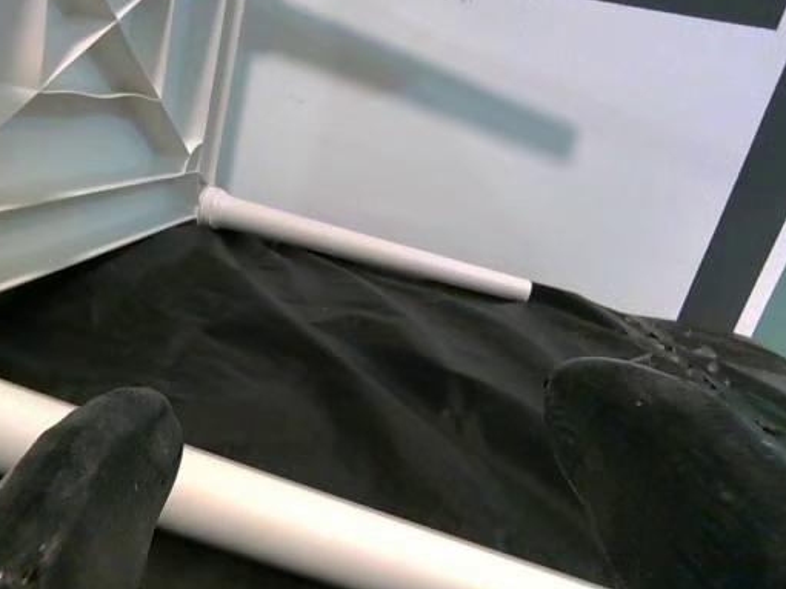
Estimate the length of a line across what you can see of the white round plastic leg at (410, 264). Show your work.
Real span ≈ 37.1 cm
Endpoints: (200, 202), (524, 299)
Apparent span = √((524 − 200)² + (299 − 202)²) = 338 px
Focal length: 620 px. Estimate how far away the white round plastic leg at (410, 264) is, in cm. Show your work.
Depth = focal length × real span / apparent span = 620 × 37.1 / 338 = 68.1 cm
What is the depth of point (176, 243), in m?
0.633
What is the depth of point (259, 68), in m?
0.728
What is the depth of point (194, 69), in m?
0.647
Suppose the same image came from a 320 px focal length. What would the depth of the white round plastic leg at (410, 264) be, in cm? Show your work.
Depth = focal length × real span / apparent span = 320 × 37.1 / 338 = 35.1 cm
